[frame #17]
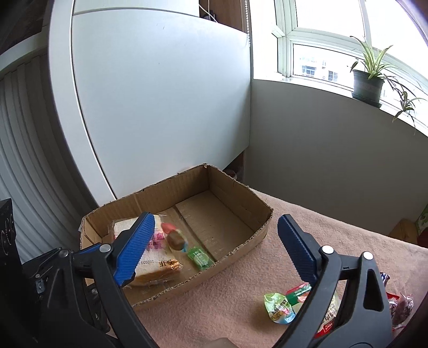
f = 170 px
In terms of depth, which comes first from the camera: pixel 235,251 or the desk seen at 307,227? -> Pixel 235,251, by the look of it.
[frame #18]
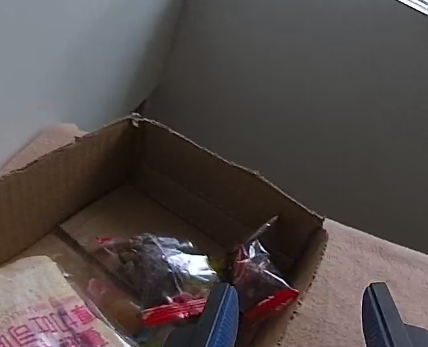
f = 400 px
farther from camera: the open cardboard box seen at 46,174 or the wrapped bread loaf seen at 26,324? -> Probably the open cardboard box.
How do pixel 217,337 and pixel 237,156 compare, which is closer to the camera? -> Pixel 217,337, it seems.
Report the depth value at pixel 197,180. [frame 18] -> The depth is 11.5 in.
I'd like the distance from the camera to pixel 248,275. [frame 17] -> Around 7.3 in.
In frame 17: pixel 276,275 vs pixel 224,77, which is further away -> Pixel 224,77, it's more distant.
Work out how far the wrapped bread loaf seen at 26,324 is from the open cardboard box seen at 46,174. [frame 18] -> Just about 3.9 in.
